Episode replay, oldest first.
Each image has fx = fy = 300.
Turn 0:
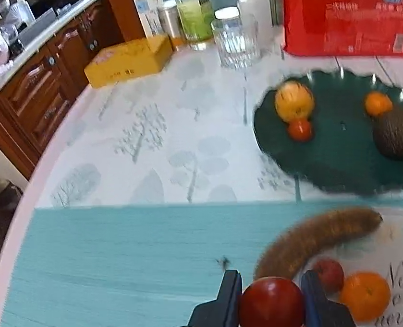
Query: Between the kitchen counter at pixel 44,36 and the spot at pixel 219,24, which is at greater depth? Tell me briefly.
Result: That would be the kitchen counter at pixel 44,36.
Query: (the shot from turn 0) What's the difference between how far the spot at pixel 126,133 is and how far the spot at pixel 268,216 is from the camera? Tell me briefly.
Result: Around 170 mm deeper.
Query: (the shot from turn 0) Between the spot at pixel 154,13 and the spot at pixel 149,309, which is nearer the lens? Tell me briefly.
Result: Going with the spot at pixel 149,309.
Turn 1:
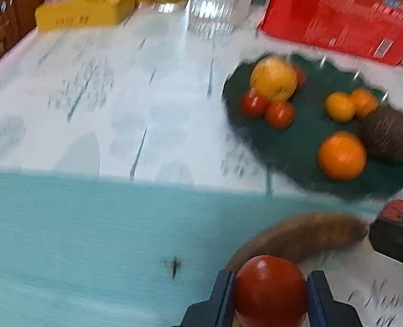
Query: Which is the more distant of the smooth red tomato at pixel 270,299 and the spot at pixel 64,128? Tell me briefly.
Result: The spot at pixel 64,128 sits farther back.
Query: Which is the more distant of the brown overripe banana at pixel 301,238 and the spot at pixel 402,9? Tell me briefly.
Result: Farther: the spot at pixel 402,9
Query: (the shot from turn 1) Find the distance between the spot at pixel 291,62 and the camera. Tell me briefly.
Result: I'd estimate 375 mm.
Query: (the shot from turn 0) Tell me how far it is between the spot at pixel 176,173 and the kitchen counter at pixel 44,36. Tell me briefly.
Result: Roughly 1467 mm.
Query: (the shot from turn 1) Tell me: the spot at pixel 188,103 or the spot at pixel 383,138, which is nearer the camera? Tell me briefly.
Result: The spot at pixel 383,138 is closest.
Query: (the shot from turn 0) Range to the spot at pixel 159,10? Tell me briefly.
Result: The depth is 595 mm.
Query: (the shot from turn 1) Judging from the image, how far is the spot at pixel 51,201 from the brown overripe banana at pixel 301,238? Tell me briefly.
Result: Somewhere around 220 mm.
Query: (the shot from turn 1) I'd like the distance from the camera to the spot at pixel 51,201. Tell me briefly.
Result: About 248 mm.
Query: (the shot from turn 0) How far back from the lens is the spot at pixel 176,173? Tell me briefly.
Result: Close to 386 mm.
